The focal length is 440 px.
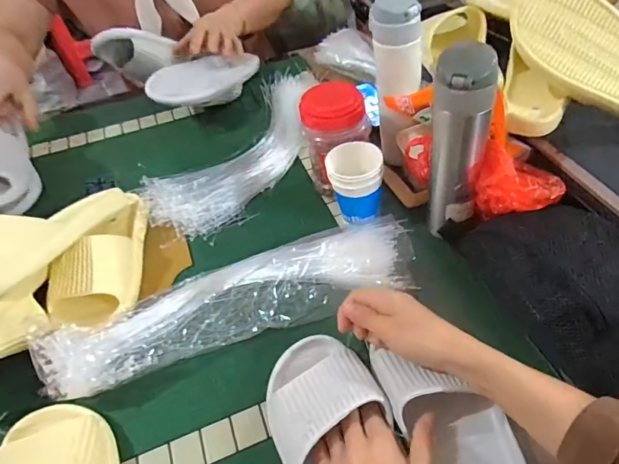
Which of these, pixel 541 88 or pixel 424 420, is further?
pixel 541 88

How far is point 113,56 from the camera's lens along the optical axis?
3.167ft

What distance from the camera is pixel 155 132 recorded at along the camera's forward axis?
0.929 meters

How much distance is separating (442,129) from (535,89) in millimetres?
199

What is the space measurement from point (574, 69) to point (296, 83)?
525 millimetres

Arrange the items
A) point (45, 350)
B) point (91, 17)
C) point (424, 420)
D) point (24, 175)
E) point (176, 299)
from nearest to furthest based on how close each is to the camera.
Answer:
point (424, 420) → point (45, 350) → point (176, 299) → point (24, 175) → point (91, 17)

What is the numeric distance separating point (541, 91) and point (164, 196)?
0.560 m

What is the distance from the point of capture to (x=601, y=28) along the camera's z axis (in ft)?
1.620

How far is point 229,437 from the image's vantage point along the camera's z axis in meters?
0.442

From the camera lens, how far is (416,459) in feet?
1.114

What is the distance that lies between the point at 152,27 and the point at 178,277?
69.6 centimetres

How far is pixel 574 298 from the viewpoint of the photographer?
39.3 cm

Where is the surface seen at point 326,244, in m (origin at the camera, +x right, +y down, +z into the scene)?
(0.025, 0.017, 0.535)

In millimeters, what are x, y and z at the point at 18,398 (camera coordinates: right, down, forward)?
(-341, 204, 574)

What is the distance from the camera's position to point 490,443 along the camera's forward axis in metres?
0.357

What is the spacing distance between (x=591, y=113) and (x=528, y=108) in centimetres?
7.7

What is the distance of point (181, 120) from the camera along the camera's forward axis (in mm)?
961

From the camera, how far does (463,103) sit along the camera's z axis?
45.4 cm

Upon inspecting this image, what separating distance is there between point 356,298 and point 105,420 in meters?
0.290

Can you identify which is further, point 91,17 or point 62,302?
point 91,17

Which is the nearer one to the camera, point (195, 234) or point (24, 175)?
point (195, 234)

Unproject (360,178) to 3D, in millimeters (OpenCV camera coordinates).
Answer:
(68, -64, 552)

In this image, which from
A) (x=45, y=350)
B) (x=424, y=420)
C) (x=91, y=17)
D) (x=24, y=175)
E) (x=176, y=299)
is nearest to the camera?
(x=424, y=420)
